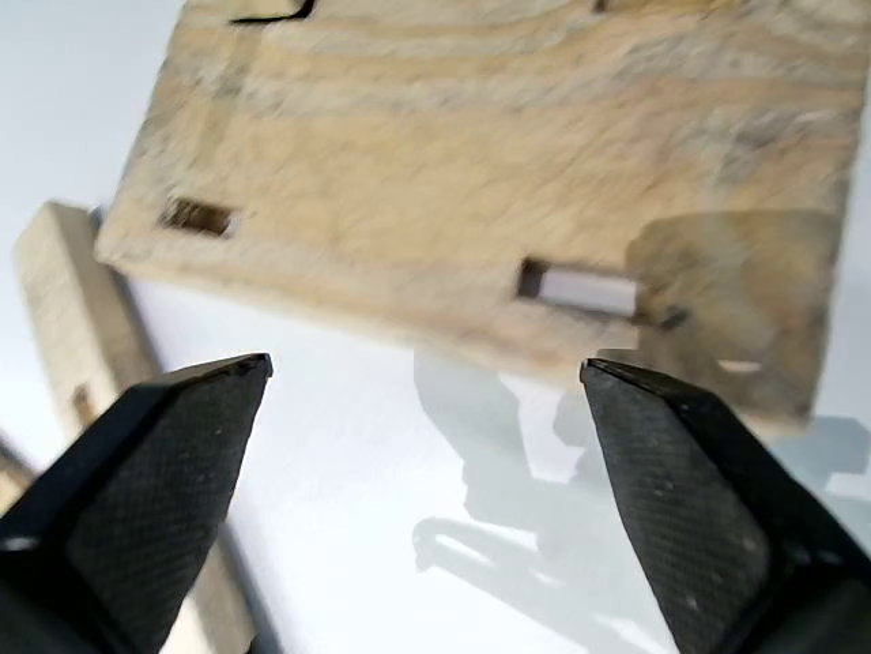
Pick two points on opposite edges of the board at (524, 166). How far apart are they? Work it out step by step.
True size ≈ 23.4 cm
Opposite edges: (148, 117), (842, 209)
Size in the image = √((842 - 148)² + (209 - 117)²) = 700 px
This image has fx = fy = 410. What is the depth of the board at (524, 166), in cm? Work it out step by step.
Distance from the camera = focal length × true size / size in the image = 410 × 23.4 / 700 = 13.7 cm
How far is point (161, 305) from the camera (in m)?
0.179
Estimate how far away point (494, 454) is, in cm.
13.4
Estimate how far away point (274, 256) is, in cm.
14.5
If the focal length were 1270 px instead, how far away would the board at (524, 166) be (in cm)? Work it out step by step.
Distance from the camera = focal length × true size / size in the image = 1270 × 23.4 / 700 = 42.5 cm
